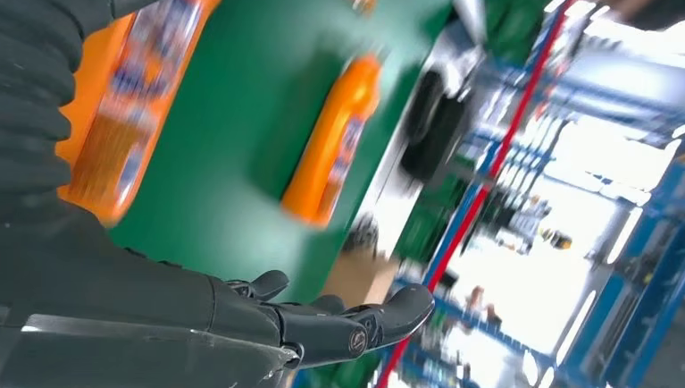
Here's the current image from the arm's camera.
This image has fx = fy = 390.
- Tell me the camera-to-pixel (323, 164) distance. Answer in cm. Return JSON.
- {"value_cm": 58.4}
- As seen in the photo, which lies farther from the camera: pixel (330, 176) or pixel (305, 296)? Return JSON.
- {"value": "pixel (305, 296)"}
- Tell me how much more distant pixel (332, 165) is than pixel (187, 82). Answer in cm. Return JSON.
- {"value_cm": 21.0}
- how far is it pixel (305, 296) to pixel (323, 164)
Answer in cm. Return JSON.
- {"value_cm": 39.6}
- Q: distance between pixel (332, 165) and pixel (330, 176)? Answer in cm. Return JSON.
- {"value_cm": 1.7}
